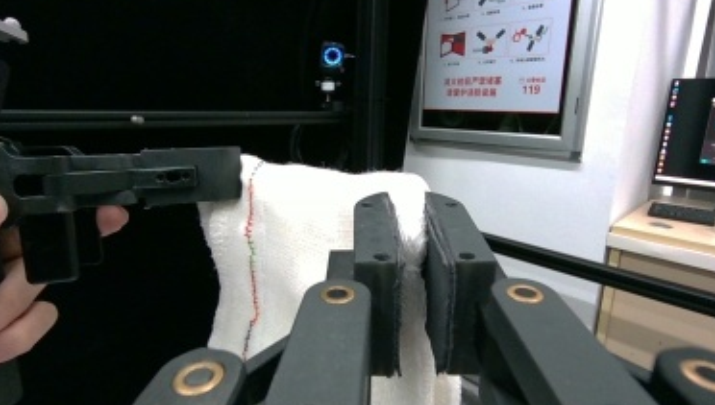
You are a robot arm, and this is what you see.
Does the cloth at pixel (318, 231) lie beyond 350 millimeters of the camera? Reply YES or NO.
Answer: NO
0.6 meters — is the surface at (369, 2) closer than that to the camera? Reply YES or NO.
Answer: NO
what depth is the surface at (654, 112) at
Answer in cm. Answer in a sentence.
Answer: The estimated depth of the surface at (654, 112) from the camera is 130.7 centimeters.
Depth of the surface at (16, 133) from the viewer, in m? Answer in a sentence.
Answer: The range from the camera to the surface at (16, 133) is 0.866 meters.
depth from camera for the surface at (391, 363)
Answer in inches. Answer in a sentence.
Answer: From the viewpoint of this photo, the surface at (391, 363) is 3.2 inches away.
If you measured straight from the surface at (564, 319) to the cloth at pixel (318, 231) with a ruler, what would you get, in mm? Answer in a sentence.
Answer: The segment joining the surface at (564, 319) and the cloth at pixel (318, 231) has a length of 99 millimeters.
